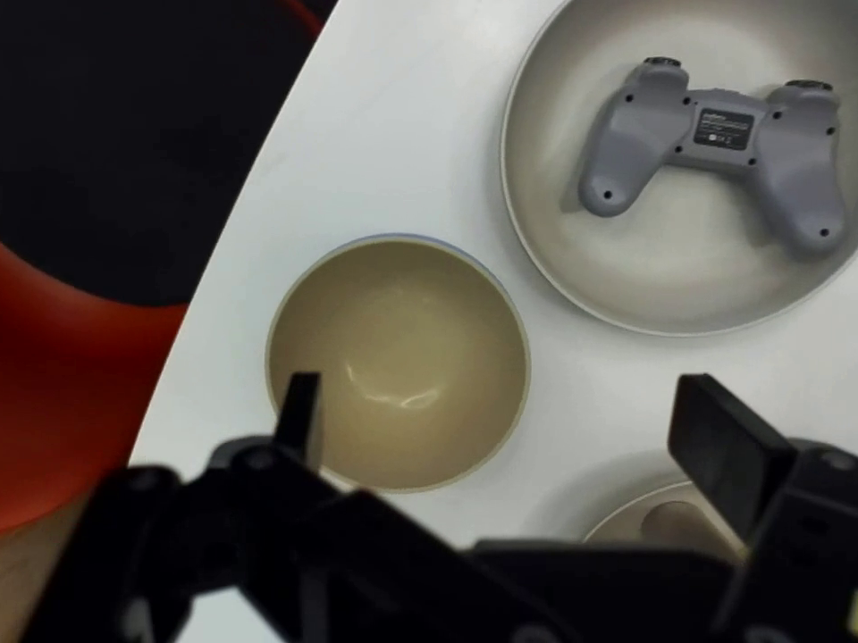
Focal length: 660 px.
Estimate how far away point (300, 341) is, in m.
0.40
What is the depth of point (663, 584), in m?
0.09
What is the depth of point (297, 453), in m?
0.12
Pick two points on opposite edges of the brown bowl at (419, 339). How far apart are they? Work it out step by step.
True size ≈ 14.7 cm
Edges: (317, 262), (485, 462)
Apparent size = √((485 - 317)² + (462 - 262)²) = 261 px
